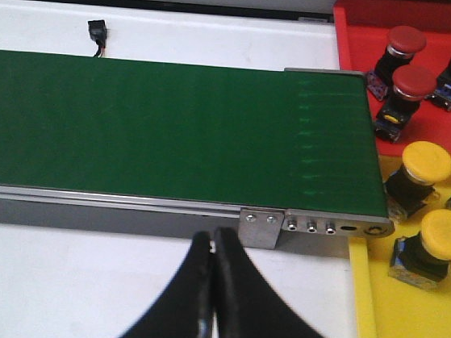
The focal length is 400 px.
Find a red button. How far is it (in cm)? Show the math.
Location: (407, 39)
Edges: (389, 39), (425, 39)
Apparent size = 425 - 389 = 36 px
Physical size ~ 3.5 cm
Distance = focal length * physical size / apparent size = 400 * 3.5 / 36 = 38.9 cm
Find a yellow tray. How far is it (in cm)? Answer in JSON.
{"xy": [407, 319], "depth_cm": 31.5}
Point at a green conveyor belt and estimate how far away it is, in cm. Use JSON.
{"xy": [260, 138], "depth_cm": 33.6}
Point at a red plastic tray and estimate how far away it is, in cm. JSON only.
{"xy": [364, 16], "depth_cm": 51.6}
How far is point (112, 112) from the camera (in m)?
0.35
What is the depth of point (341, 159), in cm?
32.4
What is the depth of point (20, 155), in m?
0.32
